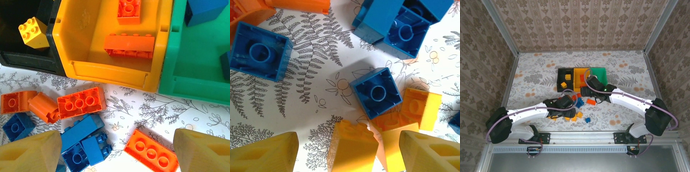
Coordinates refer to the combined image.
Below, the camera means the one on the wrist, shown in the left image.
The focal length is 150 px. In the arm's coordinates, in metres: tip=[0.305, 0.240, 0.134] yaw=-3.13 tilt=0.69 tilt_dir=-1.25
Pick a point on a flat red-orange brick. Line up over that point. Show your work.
Flat red-orange brick: pixel (151, 153)
Going straight down, the gripper lands at: (138, 122)
Gap right in the image: about 0.016 m
Gap up in the image: about -0.037 m
Image right, in the arm's axes = (cos(yaw), sin(yaw)) = (cos(-3.13), sin(-3.13)) = (-1.000, -0.012)
Image up, in the arm's axes = (-sin(yaw), cos(yaw)) = (0.012, -1.000)
Move = gap right * image right + gap up * image up = 0.016 * (-1.000, -0.012) + (-0.037) * (0.012, -1.000) = (-0.016, 0.037) m
New position = tip + move = (0.305, 0.240) + (-0.016, 0.037) = (0.289, 0.277) m
Distance to move = sqrt((-0.016)^2 + 0.037^2) = 0.040 m
Lined up to begin with (within 0.02 m)? 0.040 >= 0.02, so no
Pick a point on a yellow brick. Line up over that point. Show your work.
Yellow brick: pixel (33, 33)
Going straight down, the gripper lands at: (138, 122)
Gap right in the image: about -0.140 m
Gap up in the image: about 0.130 m
Image right, in the arm's axes = (cos(yaw), sin(yaw)) = (cos(-3.13), sin(-3.13)) = (-1.000, -0.012)
Image up, in the arm's axes = (-sin(yaw), cos(yaw)) = (0.012, -1.000)
Move = gap right * image right + gap up * image up = -0.140 * (-1.000, -0.012) + 0.130 * (0.012, -1.000) = (0.142, -0.128) m
New position = tip + move = (0.305, 0.240) + (0.142, -0.128) = (0.447, 0.112) m
Distance to move = sqrt(0.142^2 + (-0.128)^2) = 0.191 m
Lined up to begin with (within 0.02 m)? 0.191 >= 0.02, so no
